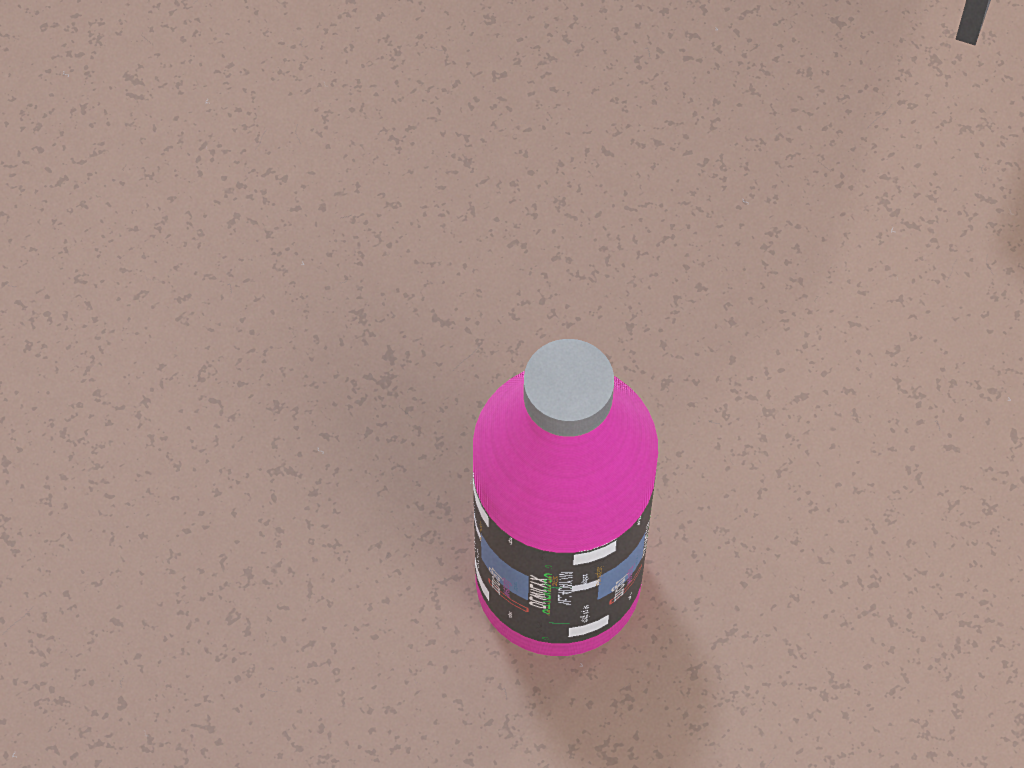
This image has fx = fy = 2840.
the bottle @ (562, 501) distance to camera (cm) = 97
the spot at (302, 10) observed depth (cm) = 122
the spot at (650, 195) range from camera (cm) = 118
